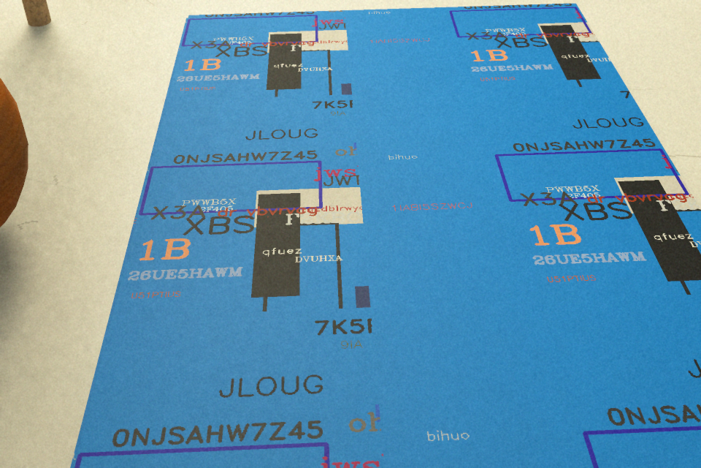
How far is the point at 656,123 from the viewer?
0.871ft

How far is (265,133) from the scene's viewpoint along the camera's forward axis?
0.236m

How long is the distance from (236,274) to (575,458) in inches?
3.25

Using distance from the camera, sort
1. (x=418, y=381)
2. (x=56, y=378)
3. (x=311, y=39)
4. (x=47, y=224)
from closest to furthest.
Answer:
(x=418, y=381), (x=56, y=378), (x=47, y=224), (x=311, y=39)

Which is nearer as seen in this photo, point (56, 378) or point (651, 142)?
point (56, 378)

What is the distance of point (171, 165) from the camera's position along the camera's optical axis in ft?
0.734

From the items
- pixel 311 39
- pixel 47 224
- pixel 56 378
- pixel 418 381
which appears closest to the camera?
pixel 418 381

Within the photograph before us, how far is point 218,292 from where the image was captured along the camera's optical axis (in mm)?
185

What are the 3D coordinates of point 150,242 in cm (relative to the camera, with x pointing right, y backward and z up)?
(-4.7, -19.9, -0.2)

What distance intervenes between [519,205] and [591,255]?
2.3 centimetres

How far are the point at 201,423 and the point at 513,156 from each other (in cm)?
11.3

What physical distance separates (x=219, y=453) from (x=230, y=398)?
0.013 metres

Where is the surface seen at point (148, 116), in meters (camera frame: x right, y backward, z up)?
(-0.065, -0.273, 0.038)

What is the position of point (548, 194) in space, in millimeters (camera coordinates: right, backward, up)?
(50, -211, 10)

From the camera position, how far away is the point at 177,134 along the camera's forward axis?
23.6 centimetres

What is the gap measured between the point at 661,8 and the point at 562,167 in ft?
0.487

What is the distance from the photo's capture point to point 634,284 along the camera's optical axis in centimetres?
18.5

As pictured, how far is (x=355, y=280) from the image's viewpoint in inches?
7.38

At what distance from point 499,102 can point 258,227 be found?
0.288 ft

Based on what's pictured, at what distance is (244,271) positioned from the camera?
0.624 feet

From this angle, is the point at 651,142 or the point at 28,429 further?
the point at 651,142

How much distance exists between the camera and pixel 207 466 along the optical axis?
0.149m
